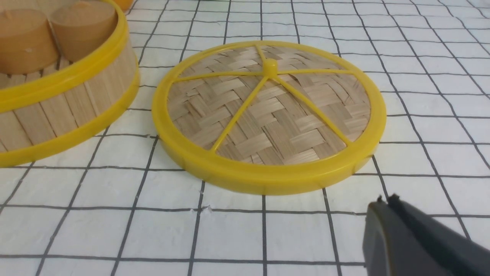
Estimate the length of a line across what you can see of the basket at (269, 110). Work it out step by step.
Actual size ~ 21.0 cm
Edges: (153, 117), (385, 117)
Apparent size = 385 - 153 = 232 px
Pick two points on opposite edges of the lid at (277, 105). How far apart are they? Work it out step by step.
Actual size ~ 19.1 cm
Edges: (168, 96), (370, 114)
Apparent size = sqrt((370 - 168)**2 + (114 - 96)**2) = 203 px
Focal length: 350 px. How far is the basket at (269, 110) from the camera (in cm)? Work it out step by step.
Depth = focal length * actual size / apparent size = 350 * 21.0 / 232 = 31.7 cm
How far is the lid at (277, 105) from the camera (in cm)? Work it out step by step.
Depth = focal length * actual size / apparent size = 350 * 19.1 / 203 = 32.9 cm
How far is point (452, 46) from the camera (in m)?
0.45
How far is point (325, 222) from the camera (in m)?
0.26
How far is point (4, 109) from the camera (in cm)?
26.7
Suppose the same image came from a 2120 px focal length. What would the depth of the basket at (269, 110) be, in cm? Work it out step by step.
Depth = focal length * actual size / apparent size = 2120 * 21.0 / 232 = 191.9 cm
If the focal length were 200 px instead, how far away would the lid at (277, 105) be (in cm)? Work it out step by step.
Depth = focal length * actual size / apparent size = 200 * 19.1 / 203 = 18.8 cm
